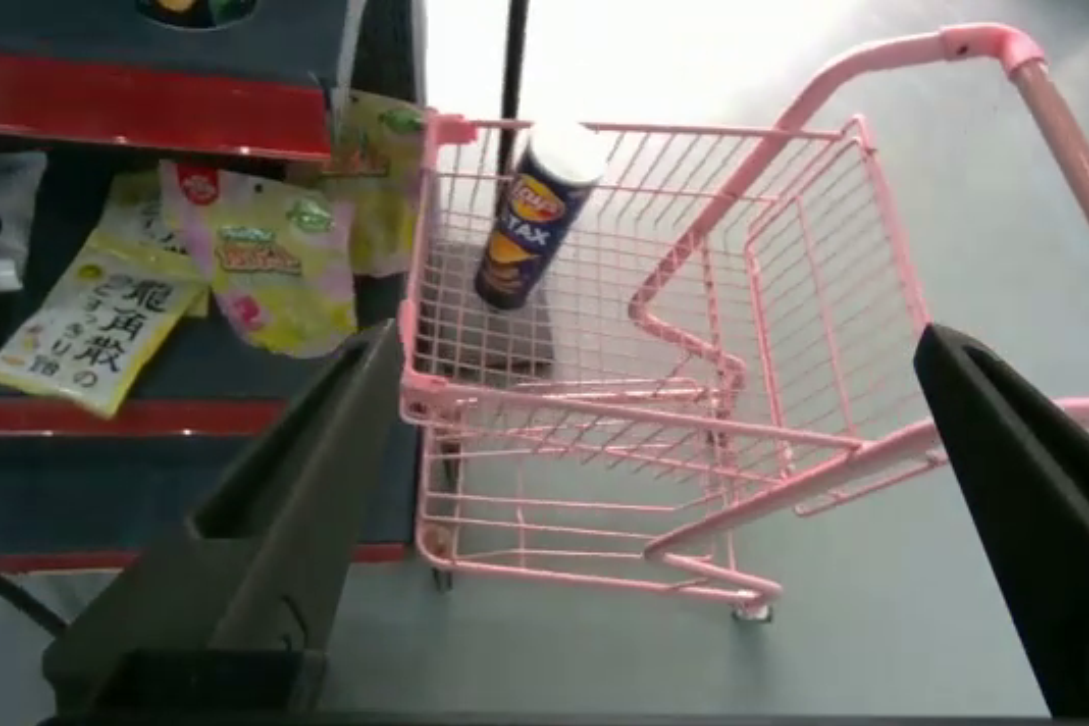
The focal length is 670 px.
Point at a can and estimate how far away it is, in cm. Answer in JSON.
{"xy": [559, 166], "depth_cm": 53.8}
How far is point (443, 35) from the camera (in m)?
1.797
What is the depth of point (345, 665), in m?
1.057
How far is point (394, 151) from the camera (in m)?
0.695
